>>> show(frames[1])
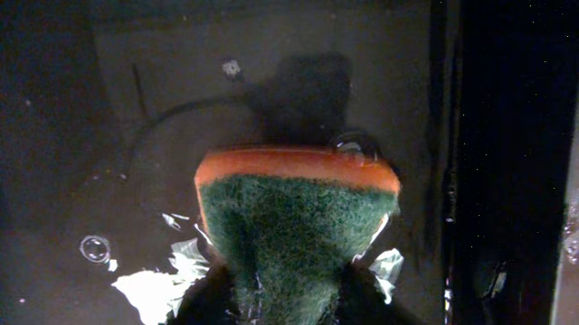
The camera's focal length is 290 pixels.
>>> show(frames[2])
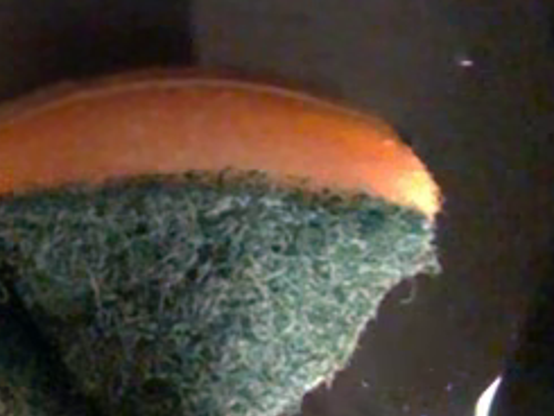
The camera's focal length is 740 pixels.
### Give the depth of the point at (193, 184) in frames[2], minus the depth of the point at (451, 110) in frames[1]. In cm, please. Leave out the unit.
-3.0

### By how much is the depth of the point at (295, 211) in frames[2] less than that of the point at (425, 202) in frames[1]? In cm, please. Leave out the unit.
3.2

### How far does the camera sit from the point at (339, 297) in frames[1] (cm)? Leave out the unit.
8.2

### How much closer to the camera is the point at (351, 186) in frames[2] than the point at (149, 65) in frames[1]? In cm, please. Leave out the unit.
2.4

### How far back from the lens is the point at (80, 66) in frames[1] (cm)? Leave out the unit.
9.6

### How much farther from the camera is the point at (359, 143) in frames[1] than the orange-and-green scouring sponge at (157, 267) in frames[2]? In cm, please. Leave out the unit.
3.0

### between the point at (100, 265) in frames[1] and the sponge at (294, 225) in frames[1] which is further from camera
point at (100, 265) in frames[1]

